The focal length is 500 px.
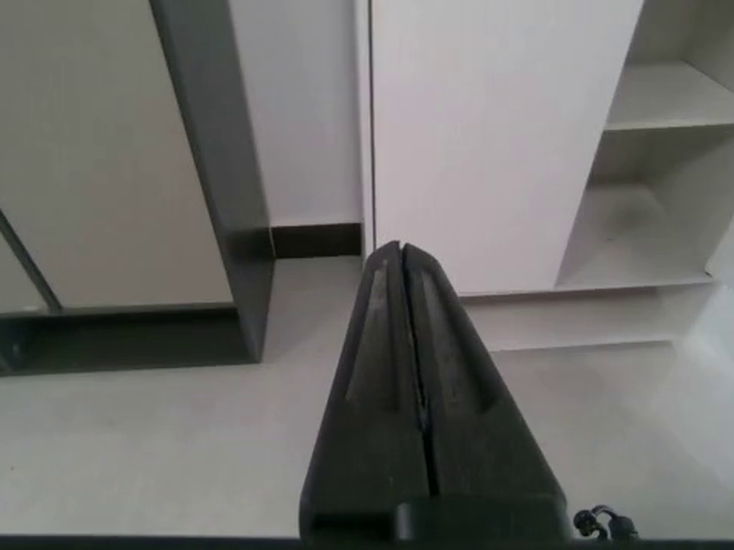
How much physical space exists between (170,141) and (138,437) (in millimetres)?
476

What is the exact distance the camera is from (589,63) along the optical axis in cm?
56.5

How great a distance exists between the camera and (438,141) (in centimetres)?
62.5

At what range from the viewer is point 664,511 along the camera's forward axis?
69.8 cm

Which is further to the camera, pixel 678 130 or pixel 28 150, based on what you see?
pixel 678 130

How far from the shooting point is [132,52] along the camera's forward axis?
54.1cm

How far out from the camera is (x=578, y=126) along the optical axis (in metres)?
0.615

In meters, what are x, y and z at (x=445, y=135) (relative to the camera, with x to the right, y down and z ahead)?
(0.097, -0.173, 0.620)

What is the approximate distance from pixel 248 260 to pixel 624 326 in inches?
26.42

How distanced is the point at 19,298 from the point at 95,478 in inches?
11.70

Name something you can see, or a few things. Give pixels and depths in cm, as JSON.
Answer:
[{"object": "pale floor", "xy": [103, 443], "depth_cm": 77.7}]

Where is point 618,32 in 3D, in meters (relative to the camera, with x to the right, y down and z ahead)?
(0.274, -0.264, 0.545)

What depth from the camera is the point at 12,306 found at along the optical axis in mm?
755

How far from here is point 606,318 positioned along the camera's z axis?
0.901 metres

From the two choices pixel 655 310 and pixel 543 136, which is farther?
pixel 655 310

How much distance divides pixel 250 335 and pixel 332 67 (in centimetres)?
48.2

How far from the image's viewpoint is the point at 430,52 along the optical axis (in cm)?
55.5

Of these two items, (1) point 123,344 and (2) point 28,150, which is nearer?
(2) point 28,150
